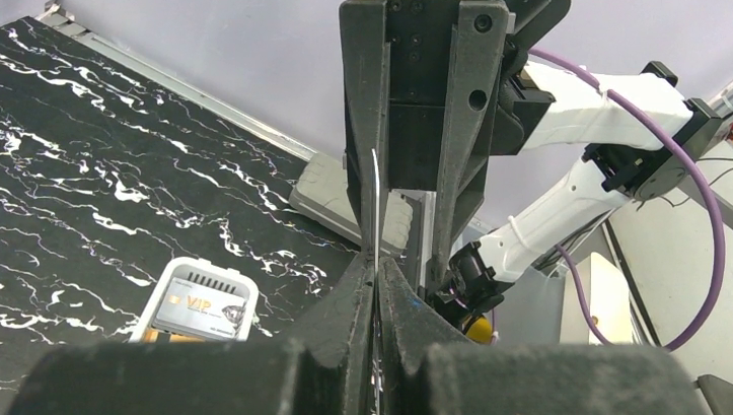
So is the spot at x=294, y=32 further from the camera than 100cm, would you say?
No
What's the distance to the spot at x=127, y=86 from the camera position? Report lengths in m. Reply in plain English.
Along the camera's viewing axis, the spot at x=127, y=86 is 0.699m out.
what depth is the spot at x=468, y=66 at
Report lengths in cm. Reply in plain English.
Relative to the camera, the spot at x=468, y=66 sits at a depth of 19.2cm.
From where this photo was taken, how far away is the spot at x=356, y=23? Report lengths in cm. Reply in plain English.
The estimated depth of the spot at x=356, y=23 from the camera is 19.8cm.
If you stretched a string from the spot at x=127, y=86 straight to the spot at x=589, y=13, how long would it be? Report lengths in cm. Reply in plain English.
In the real scene, the spot at x=127, y=86 and the spot at x=589, y=13 are separated by 71.6cm, point to point.
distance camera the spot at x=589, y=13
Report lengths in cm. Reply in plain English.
Seen from the camera, the spot at x=589, y=13 lies at a depth of 63.4cm.
